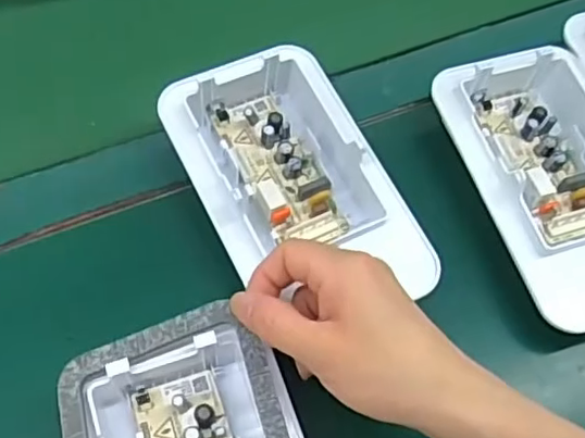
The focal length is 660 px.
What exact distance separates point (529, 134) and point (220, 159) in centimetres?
19.2

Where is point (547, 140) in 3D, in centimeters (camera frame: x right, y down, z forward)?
(15.6, -4.8, 41.0)

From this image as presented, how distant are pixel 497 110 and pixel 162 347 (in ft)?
0.865

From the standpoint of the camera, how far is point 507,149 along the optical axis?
41.2cm

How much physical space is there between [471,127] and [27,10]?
35.4 cm

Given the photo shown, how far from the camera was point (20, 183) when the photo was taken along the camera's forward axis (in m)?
0.392

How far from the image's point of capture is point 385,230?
36.5 centimetres

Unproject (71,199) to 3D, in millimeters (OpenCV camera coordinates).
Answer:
(-130, -11, 385)

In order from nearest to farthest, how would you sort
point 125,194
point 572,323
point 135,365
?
point 135,365, point 572,323, point 125,194

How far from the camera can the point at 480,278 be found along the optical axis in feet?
1.254

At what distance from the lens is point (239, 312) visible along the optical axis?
0.305 meters

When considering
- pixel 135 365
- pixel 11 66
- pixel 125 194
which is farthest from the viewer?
pixel 11 66

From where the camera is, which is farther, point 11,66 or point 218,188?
point 11,66

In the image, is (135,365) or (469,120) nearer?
(135,365)

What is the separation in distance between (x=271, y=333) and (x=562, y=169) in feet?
0.772

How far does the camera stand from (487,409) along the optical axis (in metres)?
0.261

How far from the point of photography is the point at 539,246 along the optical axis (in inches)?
14.55

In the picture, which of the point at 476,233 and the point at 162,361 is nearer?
the point at 162,361

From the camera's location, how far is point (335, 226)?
1.230 ft

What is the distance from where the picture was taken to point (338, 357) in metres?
0.275

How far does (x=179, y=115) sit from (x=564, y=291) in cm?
23.4

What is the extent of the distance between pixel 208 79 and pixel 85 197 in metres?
0.100

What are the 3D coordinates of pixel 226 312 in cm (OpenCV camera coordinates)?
(-3.1, 4.4, 31.0)
